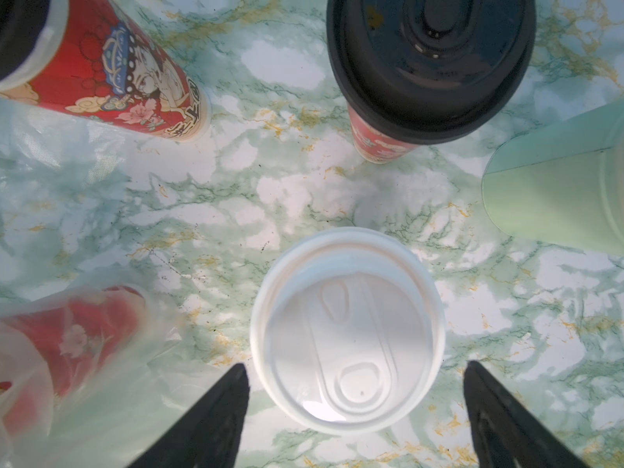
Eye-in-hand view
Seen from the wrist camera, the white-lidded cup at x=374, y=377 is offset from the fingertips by 1.1 centimetres right.
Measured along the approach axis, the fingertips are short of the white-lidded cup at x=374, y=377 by 1.6 centimetres.
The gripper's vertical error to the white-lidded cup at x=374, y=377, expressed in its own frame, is 2.1 centimetres down.
